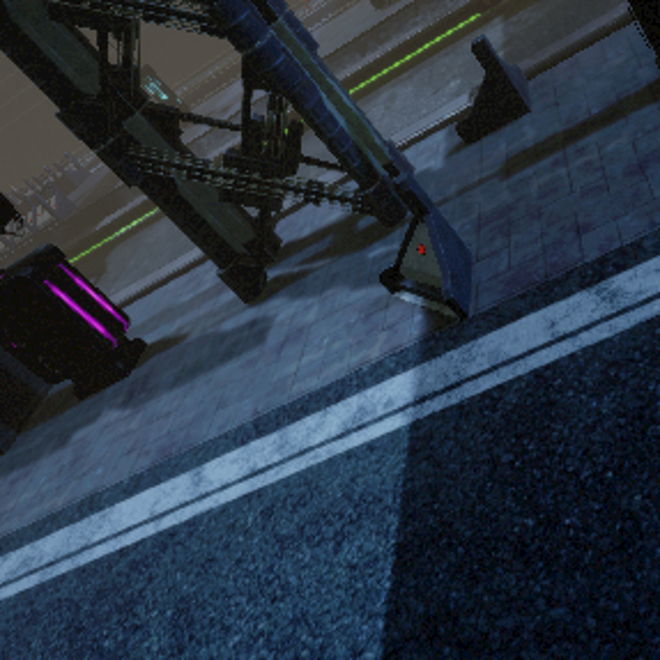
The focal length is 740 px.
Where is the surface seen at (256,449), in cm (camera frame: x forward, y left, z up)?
(861, 69, -117)

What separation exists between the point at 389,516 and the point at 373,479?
502mm

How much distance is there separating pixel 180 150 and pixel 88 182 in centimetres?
2131

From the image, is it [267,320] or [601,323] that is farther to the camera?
[267,320]

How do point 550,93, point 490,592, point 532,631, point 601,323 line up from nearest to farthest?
point 532,631, point 490,592, point 601,323, point 550,93

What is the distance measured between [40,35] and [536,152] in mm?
6501

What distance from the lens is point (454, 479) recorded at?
20.5ft

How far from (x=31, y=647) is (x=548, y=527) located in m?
5.92

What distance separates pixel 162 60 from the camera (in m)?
38.6

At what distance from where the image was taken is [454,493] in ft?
20.1

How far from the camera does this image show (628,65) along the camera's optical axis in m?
8.85

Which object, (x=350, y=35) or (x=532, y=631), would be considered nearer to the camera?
(x=532, y=631)

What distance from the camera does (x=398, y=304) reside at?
8660mm

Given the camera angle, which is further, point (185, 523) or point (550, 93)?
point (550, 93)

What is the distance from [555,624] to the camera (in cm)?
483

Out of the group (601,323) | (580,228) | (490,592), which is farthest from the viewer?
(580,228)

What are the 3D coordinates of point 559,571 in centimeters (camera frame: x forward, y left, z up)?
(502, -153, -153)

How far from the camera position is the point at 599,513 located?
5063 mm

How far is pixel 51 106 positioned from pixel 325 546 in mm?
40240

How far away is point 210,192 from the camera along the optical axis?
37.1ft

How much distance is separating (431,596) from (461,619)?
1.13ft

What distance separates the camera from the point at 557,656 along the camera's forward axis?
15.4 ft

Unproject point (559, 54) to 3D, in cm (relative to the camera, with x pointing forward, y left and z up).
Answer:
(1152, -389, 469)
